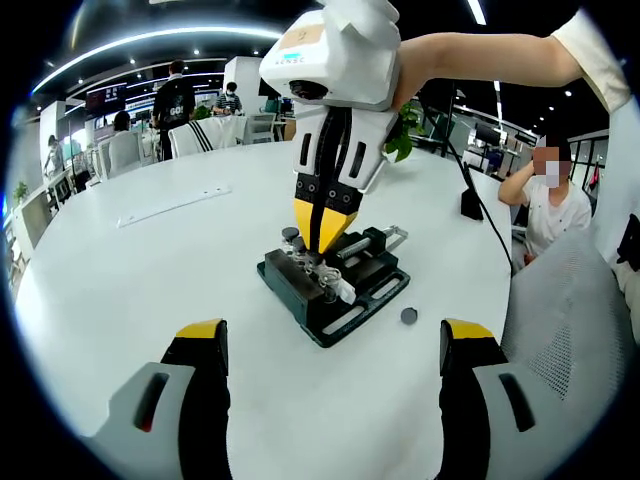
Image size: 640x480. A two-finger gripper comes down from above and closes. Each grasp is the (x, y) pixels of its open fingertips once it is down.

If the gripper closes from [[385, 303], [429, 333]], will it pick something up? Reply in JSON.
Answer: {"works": true}

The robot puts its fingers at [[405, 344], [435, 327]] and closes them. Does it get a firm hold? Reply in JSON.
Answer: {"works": false, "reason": "misses"}

